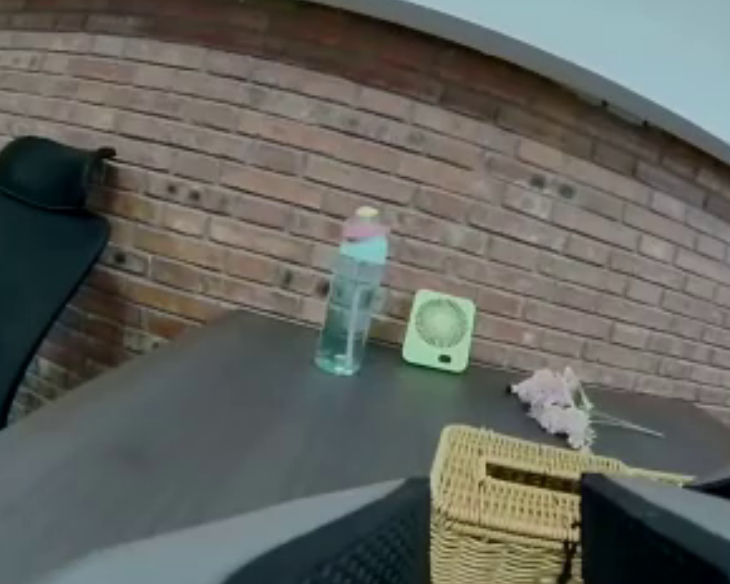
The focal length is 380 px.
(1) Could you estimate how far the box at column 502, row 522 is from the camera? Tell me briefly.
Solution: 0.210 metres or so.
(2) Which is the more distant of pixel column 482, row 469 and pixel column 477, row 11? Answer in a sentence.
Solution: I'd go with pixel column 477, row 11.
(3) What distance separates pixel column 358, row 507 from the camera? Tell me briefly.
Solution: About 0.098 metres.
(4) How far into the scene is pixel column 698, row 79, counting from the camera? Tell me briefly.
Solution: Close to 0.555 metres.
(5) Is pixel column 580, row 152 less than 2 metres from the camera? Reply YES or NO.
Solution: YES
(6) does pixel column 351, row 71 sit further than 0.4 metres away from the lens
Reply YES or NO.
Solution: YES
